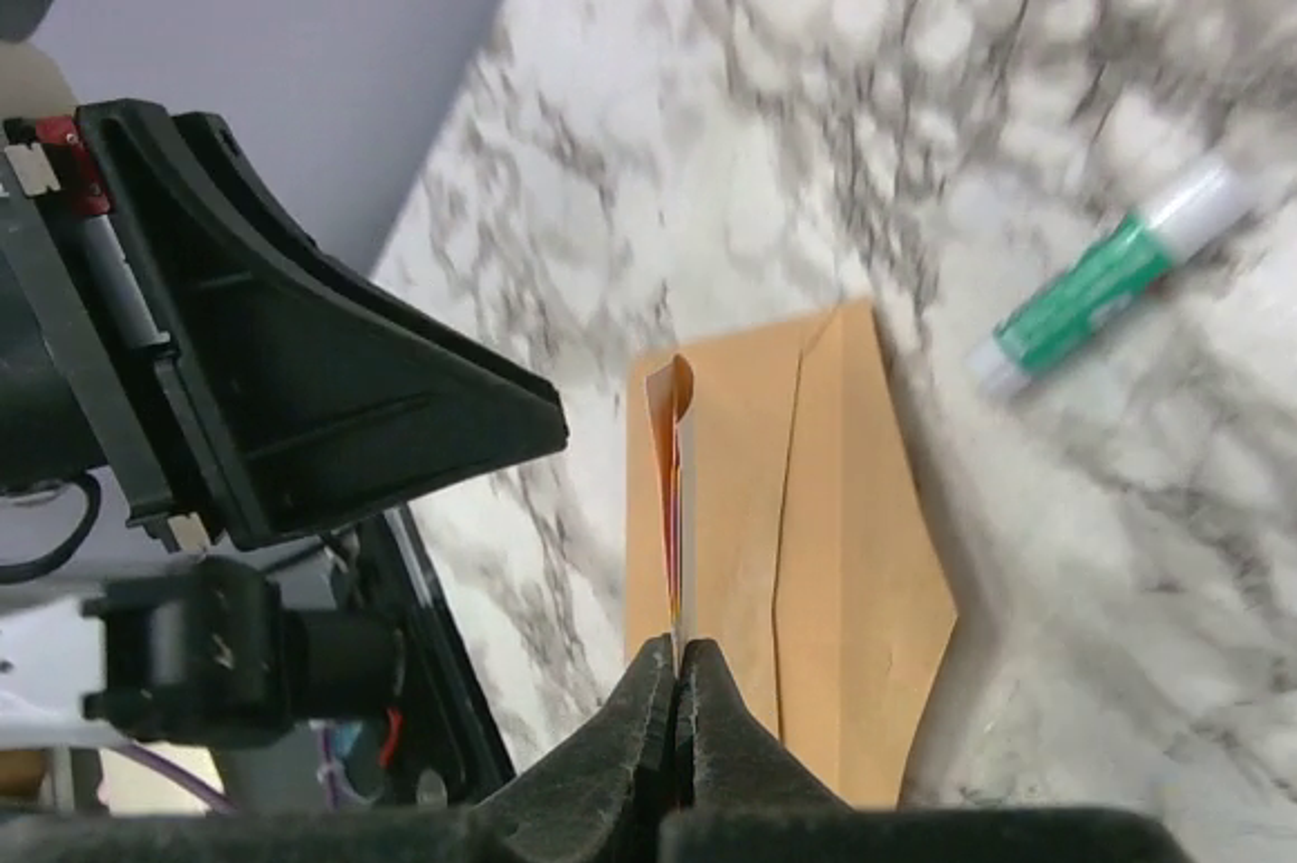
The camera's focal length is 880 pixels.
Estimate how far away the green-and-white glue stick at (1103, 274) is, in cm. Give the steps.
Actual size ≈ 1.8 cm
Opposite edges: (1086, 253), (1128, 305)
Size in the image = √((1128 − 1086)² + (305 − 253)²) = 67 px
Distance from the camera = focal length × actual size / size in the image = 880 × 1.8 / 67 = 23.6 cm
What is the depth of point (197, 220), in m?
0.189
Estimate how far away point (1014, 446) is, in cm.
27.0
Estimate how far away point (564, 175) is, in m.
0.443
